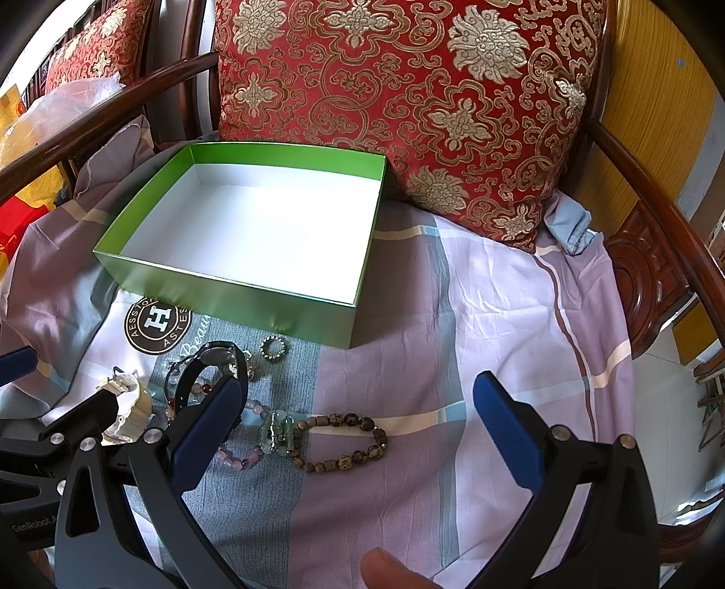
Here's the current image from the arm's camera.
| farthest of the spot at pixel 594,313 and the spot at pixel 214,419 | spot at pixel 594,313 |
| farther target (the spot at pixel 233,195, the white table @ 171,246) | white table not visible |
| green box position in the image | 227,290 |
| cloth pixel | 499,317 |
